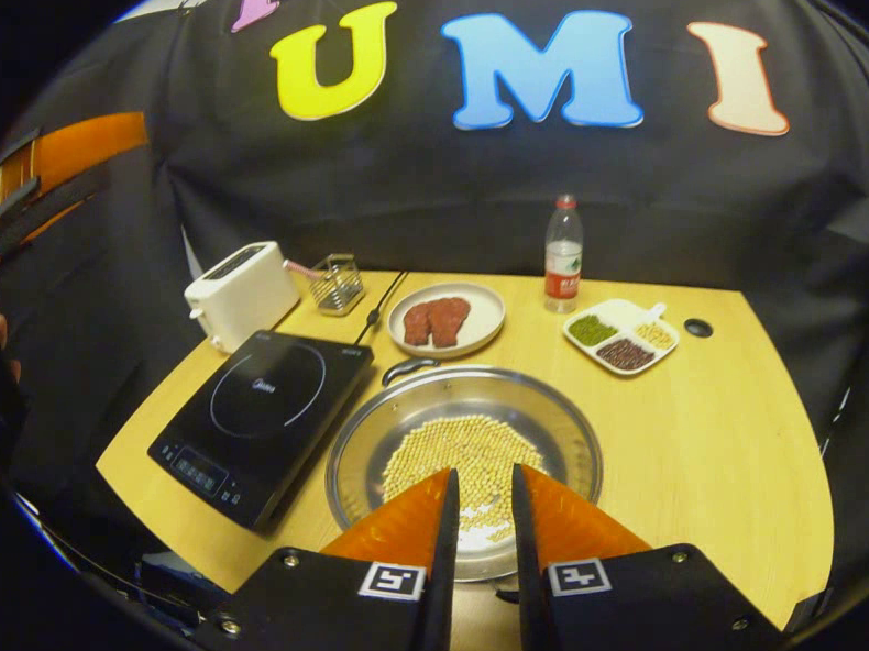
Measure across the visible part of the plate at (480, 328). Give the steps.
True size ≈ 21.1 cm
Edge pixels: (386, 321), (503, 321)
Size in the image = 503 - 386 = 117 px
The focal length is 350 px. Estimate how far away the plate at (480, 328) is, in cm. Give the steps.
Distance from the camera = focal length × true size / size in the image = 350 × 21.1 / 117 = 63.1 cm
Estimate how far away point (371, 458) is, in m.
0.359
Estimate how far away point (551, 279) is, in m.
0.596
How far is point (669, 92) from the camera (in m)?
0.430
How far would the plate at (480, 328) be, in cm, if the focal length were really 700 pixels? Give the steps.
Distance from the camera = focal length × true size / size in the image = 700 × 21.1 / 117 = 126.2 cm
